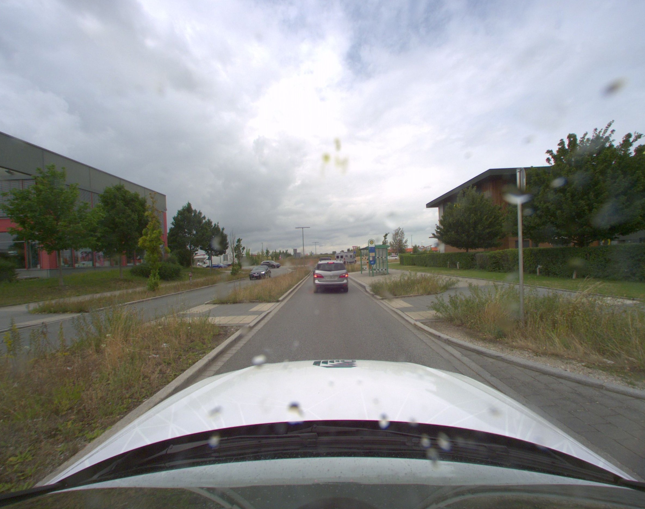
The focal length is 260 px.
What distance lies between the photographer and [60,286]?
1785cm

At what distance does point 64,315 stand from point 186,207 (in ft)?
92.9

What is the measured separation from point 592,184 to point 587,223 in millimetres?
1575

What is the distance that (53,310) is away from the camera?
10332mm

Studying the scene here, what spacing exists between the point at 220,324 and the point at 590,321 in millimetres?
7025

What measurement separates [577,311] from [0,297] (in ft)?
77.8

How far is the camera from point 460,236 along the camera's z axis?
68.0 feet

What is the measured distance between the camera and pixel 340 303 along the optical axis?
952 cm

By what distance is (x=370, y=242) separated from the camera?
20847 millimetres

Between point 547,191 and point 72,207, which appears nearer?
point 547,191

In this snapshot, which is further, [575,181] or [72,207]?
[72,207]

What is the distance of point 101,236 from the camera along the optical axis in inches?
839

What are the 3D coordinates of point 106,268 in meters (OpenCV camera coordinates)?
(-24.08, 1.53, 30.13)

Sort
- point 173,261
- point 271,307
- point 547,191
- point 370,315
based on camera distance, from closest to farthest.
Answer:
point 370,315
point 271,307
point 547,191
point 173,261

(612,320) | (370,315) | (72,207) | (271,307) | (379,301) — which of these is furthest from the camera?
(72,207)

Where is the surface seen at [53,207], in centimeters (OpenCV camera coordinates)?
(-1680, -290, 1708)

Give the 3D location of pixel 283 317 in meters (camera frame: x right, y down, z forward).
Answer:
(-1.06, 1.71, 7.22)

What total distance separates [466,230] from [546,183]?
8864mm

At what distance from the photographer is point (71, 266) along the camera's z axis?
26266 millimetres

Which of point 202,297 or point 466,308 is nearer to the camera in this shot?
point 466,308

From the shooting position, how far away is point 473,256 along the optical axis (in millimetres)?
19755

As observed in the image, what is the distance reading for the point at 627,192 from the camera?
974cm

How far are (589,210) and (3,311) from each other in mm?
24562
